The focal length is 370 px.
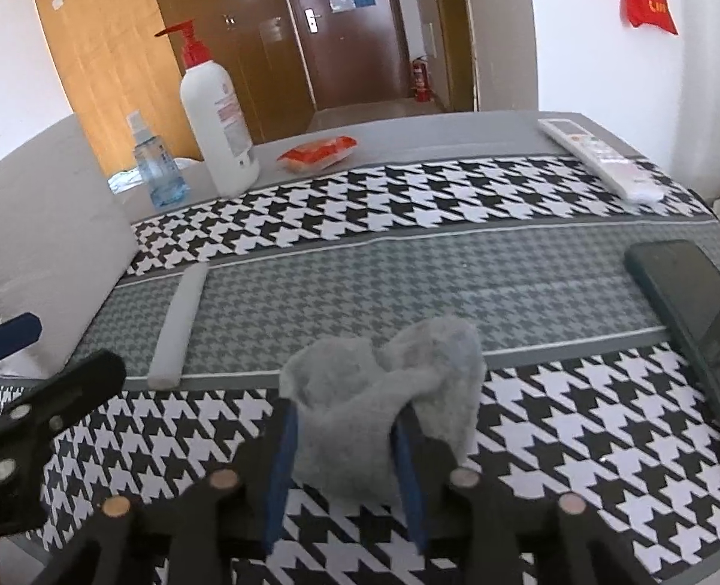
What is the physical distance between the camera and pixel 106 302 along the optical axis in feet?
0.84

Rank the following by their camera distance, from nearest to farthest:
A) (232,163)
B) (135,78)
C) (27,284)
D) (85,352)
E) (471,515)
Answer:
(471,515)
(27,284)
(85,352)
(232,163)
(135,78)

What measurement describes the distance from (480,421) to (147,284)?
10.24 inches

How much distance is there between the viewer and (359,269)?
0.735ft

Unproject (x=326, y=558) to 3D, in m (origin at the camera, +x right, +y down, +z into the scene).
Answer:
(-0.011, 0.096, 0.106)

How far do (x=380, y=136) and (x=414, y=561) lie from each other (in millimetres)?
403

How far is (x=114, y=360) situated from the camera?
10.5 centimetres

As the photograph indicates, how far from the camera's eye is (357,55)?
2.97 m

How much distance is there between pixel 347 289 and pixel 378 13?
11.759 ft

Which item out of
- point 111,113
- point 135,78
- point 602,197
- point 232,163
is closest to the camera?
point 602,197

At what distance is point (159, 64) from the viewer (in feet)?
3.31

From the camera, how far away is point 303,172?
34.8cm

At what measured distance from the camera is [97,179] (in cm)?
24.7

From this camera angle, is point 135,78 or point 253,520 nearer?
point 253,520

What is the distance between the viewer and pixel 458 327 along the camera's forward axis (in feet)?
0.49

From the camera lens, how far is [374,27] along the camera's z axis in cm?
277.3

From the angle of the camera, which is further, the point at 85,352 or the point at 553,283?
the point at 85,352

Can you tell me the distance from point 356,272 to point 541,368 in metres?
0.12

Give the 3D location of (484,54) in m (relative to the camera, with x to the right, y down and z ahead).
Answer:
(0.599, -1.129, 1.399)

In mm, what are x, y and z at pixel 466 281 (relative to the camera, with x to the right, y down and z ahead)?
(60, -6, 200)

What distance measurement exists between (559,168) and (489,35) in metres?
1.46

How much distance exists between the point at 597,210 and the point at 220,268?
0.29m

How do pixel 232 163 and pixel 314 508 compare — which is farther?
pixel 232 163
